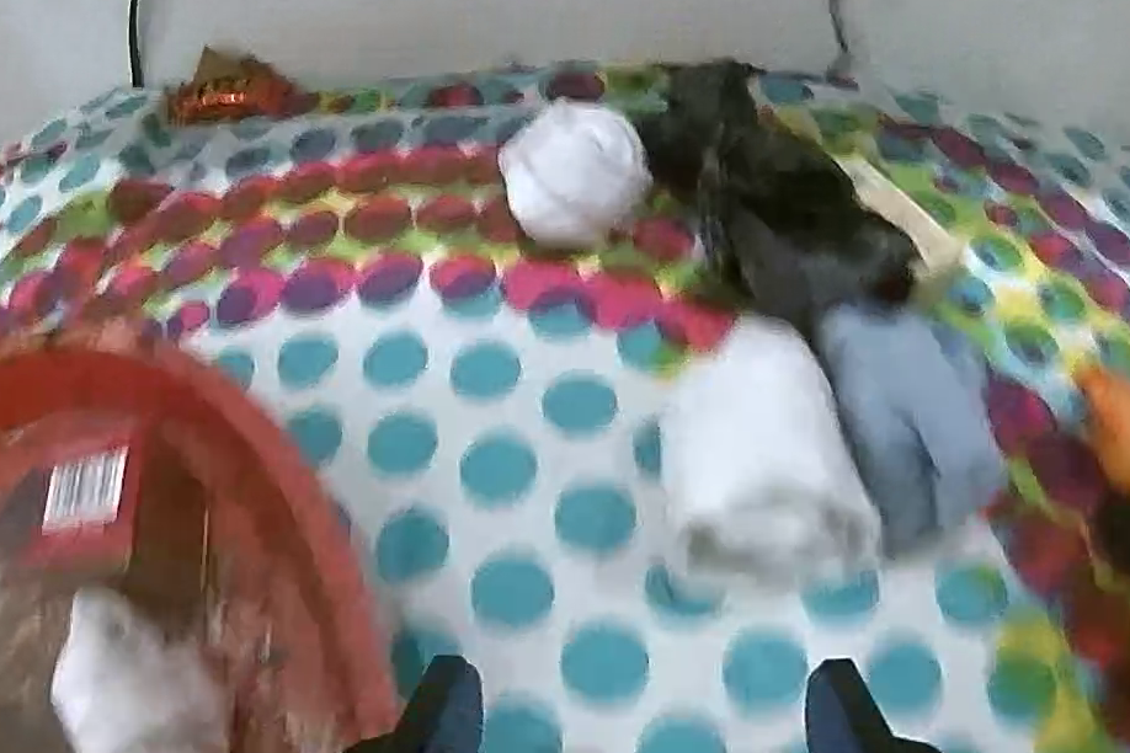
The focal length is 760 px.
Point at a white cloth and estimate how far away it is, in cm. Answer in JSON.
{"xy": [766, 500], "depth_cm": 17.7}
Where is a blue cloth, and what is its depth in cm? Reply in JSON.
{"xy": [902, 372], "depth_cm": 19.2}
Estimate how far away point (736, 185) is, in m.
0.241
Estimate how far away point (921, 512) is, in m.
0.194
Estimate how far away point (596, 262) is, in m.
0.274
